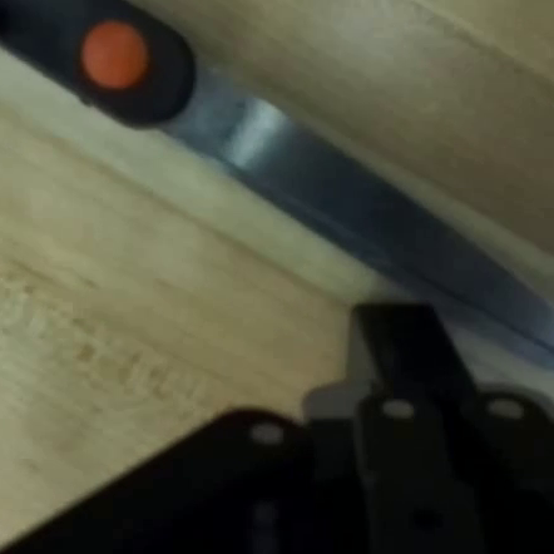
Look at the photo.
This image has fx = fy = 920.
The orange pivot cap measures 1.1 cm across.
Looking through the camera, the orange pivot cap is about 15.3 cm away.
